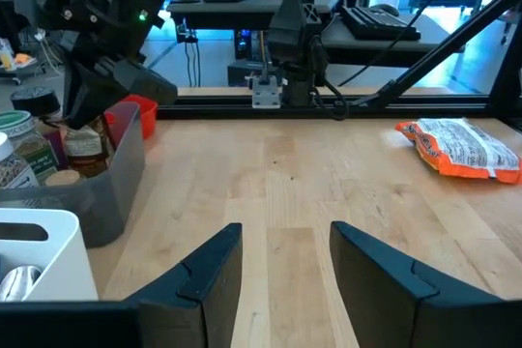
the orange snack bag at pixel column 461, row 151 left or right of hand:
Right
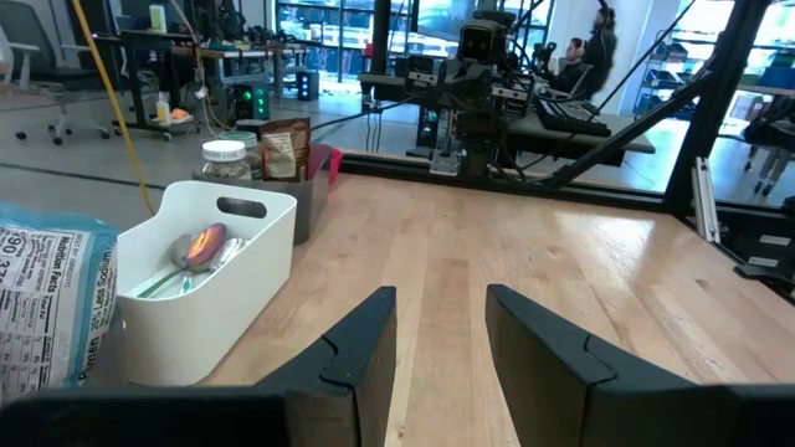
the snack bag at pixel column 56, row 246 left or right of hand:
Left
